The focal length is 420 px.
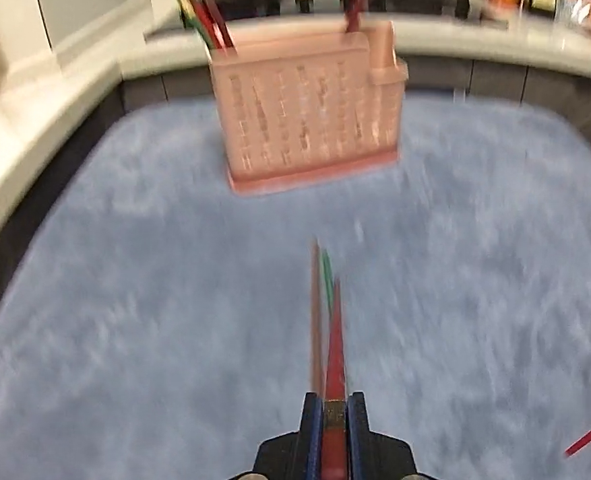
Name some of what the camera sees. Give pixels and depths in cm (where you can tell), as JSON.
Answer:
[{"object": "blue mat", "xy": [131, 345], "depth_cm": 29.1}, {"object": "brown chopstick", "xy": [315, 318], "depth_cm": 29.6}, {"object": "dark red chopstick", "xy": [335, 358]}, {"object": "pink perforated utensil holder", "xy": [310, 126], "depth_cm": 38.1}, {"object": "green chopstick", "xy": [328, 281], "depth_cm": 31.7}]

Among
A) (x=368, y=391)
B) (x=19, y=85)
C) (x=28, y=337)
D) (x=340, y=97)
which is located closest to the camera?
(x=368, y=391)

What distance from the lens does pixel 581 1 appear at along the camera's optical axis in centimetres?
76.0

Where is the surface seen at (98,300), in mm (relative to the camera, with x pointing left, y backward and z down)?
(170, -326, 47)

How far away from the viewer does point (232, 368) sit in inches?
10.67

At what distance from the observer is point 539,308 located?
286mm

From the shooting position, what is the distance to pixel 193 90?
0.76 m

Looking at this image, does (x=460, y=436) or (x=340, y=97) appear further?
(x=340, y=97)

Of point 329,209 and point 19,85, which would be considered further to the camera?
point 19,85

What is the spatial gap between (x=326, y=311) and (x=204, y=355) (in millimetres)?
94

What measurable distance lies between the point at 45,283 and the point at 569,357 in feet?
1.51

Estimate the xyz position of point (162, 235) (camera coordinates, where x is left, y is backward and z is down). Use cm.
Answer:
(12.5, -37.7, -0.6)

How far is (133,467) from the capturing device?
22.2 cm

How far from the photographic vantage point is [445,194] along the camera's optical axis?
15.52 inches

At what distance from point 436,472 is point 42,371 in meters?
0.30

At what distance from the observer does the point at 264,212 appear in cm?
38.9

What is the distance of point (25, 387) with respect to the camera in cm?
26.7

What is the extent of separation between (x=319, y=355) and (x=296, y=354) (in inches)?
0.61
